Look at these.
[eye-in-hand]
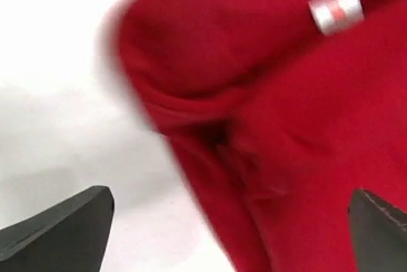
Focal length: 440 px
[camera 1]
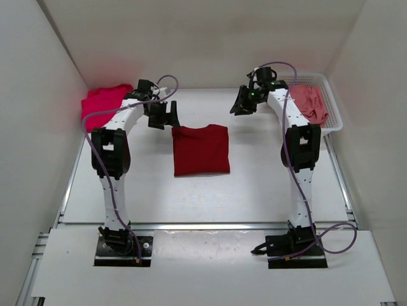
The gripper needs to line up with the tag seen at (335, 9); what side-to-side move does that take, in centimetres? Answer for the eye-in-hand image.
right 4.8 centimetres
